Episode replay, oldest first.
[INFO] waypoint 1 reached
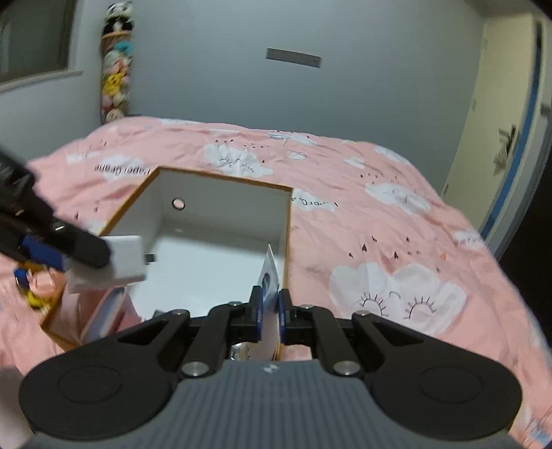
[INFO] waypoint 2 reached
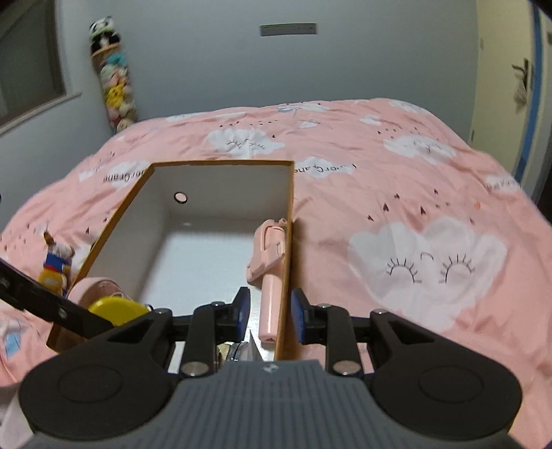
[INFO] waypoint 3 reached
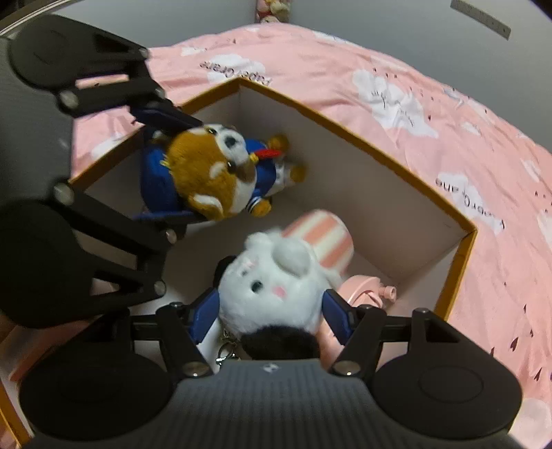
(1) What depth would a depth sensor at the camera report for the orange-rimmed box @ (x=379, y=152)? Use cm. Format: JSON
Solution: {"value_cm": 15.2}
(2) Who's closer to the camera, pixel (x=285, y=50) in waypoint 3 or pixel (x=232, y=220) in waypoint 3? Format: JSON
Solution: {"value": "pixel (x=232, y=220) in waypoint 3"}
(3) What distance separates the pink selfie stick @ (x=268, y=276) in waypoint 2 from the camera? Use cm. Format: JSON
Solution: {"value_cm": 32.7}
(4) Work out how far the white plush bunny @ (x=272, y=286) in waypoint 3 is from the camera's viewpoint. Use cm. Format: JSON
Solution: {"value_cm": 12.8}
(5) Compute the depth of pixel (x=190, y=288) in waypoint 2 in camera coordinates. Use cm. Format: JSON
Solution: {"value_cm": 33.8}
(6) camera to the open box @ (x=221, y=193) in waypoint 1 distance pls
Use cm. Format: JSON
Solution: {"value_cm": 40.3}
